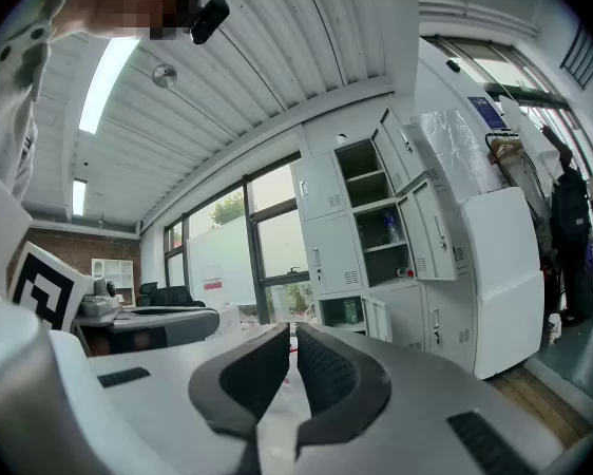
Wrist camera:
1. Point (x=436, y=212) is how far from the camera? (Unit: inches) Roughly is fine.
About 21 in.
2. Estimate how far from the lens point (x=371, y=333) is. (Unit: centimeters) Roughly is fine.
It's about 70 cm away.
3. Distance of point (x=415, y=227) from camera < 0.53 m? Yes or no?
no
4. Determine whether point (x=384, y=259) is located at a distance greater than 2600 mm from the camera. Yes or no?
no
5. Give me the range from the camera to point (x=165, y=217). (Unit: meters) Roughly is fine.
2.80 m.
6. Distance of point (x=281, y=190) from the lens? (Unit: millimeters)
That's 2012 mm.
